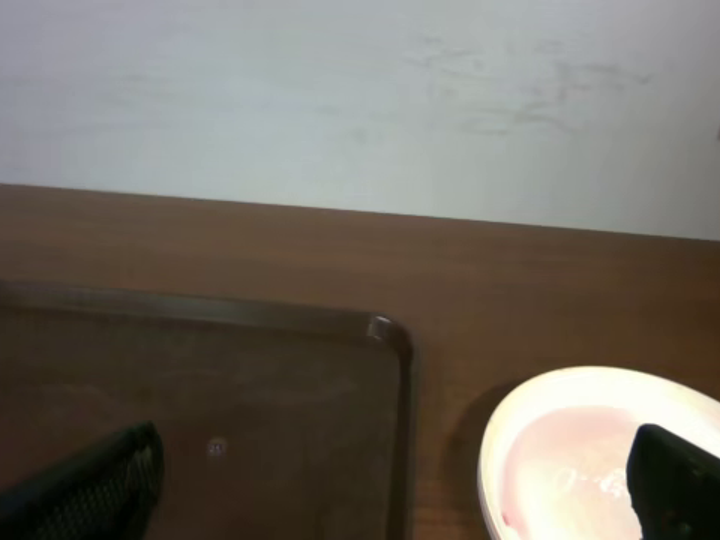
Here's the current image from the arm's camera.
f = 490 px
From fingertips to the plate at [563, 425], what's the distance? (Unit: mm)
Around 259 mm to the plate.
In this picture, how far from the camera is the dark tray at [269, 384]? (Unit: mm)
It's roughly 347 mm from the lens.
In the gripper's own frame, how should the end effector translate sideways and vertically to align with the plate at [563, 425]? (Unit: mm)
You'd move 110 mm to the right and 155 mm down.
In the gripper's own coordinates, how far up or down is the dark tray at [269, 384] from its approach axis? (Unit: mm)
The gripper should go 149 mm down.
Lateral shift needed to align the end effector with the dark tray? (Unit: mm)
Looks like 90 mm to the left.
